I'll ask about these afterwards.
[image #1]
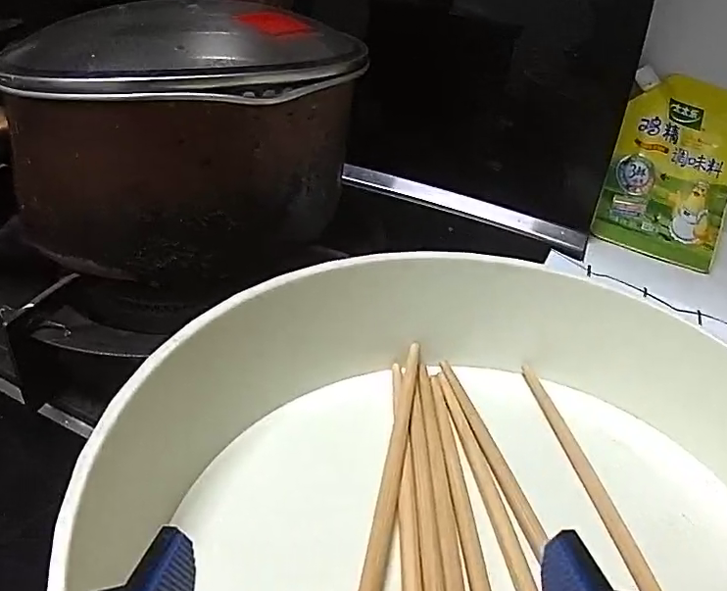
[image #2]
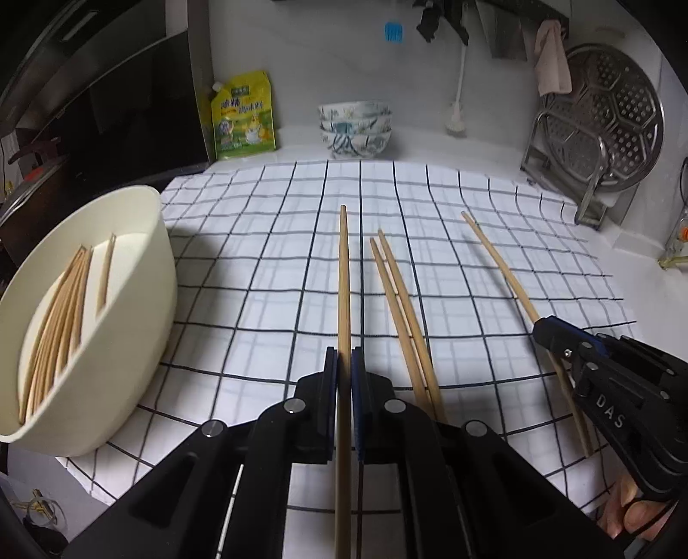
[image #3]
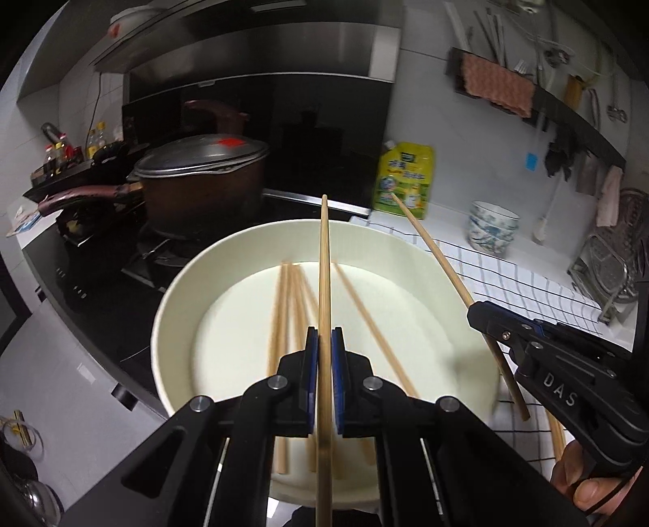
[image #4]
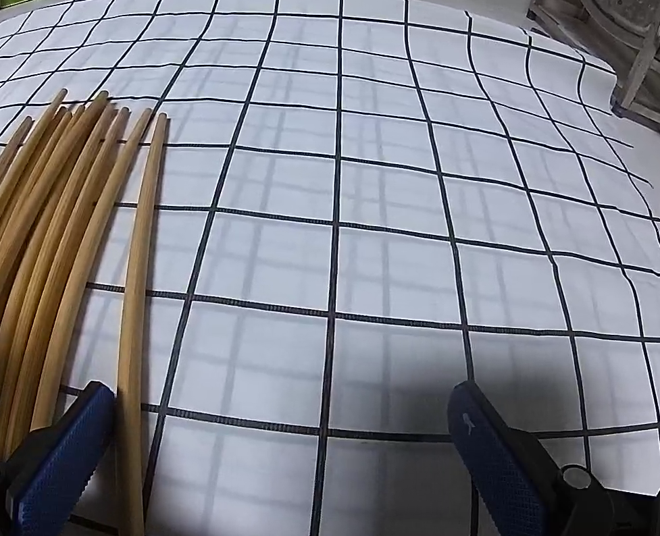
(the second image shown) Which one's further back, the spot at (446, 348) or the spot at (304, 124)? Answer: spot at (304, 124)
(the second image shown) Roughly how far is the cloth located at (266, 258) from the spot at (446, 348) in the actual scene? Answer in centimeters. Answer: 17.2
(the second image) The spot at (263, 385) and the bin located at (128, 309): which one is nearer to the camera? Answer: bin located at (128, 309)
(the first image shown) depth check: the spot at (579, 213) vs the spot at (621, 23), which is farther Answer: spot at (579, 213)
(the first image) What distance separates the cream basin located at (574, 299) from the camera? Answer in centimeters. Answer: 27.0
